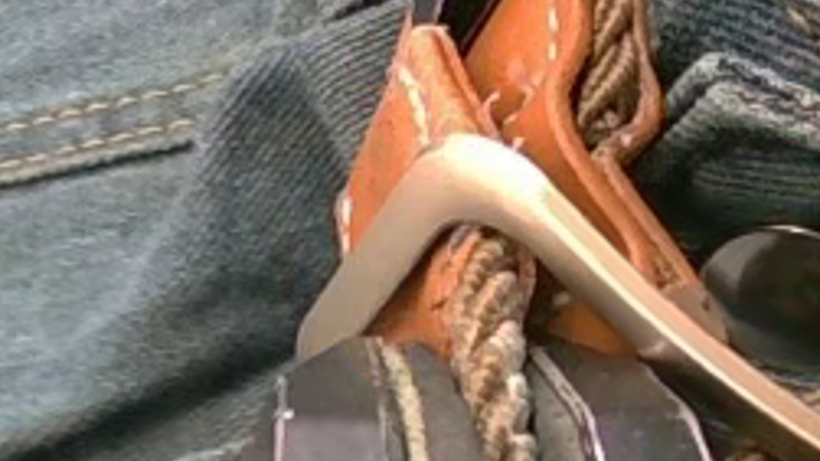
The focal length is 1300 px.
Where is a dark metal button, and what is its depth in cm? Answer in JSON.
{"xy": [798, 299], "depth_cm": 9.9}
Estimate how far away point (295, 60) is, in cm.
15.8
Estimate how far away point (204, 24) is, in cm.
18.1
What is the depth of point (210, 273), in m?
0.15
